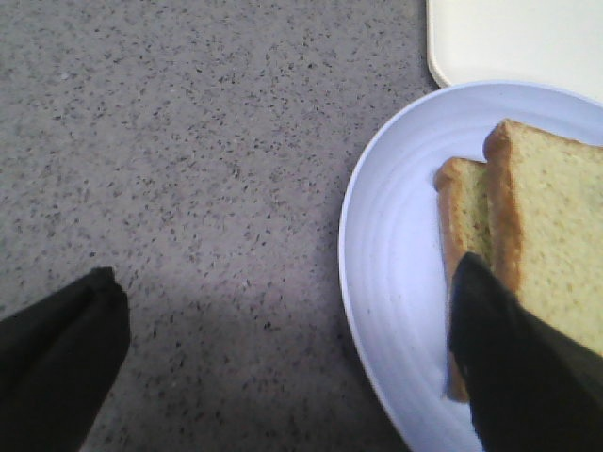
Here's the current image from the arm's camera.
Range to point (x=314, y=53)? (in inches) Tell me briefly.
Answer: I'd estimate 11.5 inches.
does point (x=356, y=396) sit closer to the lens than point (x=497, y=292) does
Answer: No.
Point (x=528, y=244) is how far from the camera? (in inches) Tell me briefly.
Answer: The depth is 7.3 inches.
